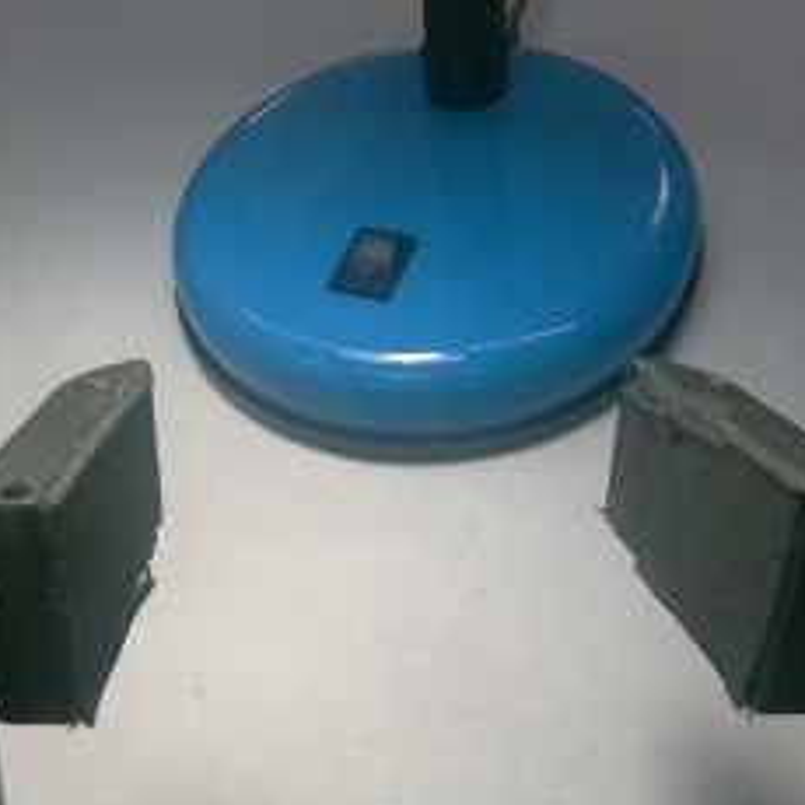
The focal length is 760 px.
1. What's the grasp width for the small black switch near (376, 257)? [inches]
About 0.6in.
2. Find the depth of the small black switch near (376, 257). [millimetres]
About 185mm.
